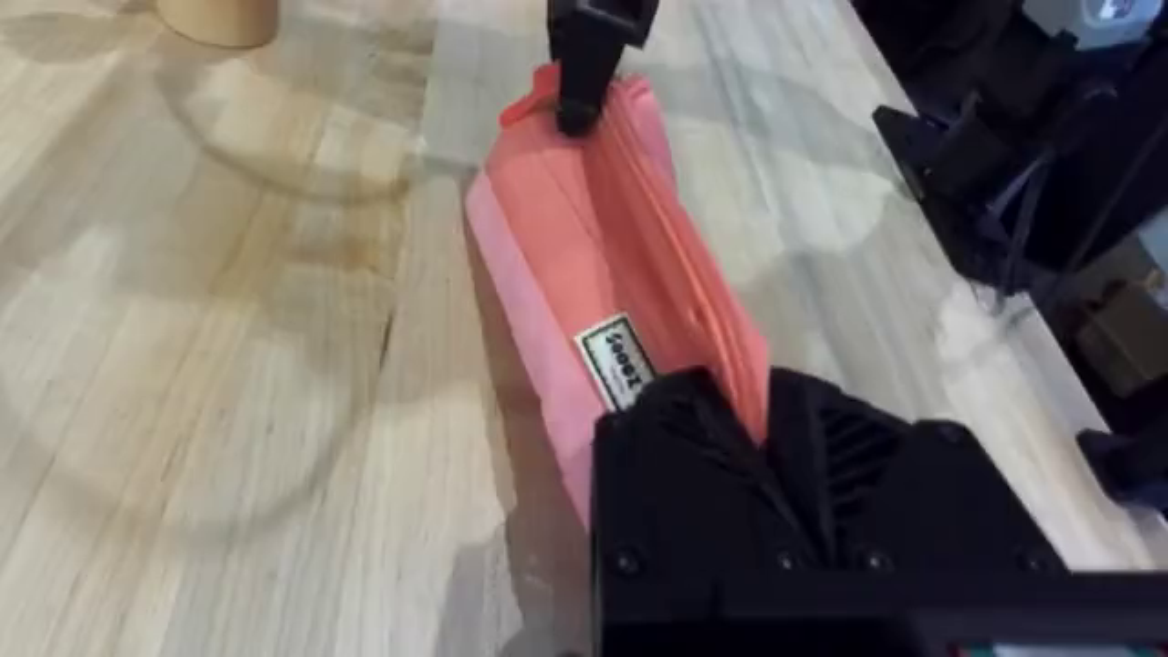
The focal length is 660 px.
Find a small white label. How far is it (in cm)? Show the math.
Position in the image: (610, 345)
Edges: (593, 375), (643, 351)
Size in pixels = sqrt((643 - 593)^2 + (375 - 351)^2) = 55 px
True size ≈ 1.8 cm
Depth = focal length * true size / size in pixels = 660 * 1.8 / 55 = 21.6 cm
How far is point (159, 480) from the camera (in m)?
0.212
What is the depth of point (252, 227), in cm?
28.4
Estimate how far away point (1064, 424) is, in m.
0.410
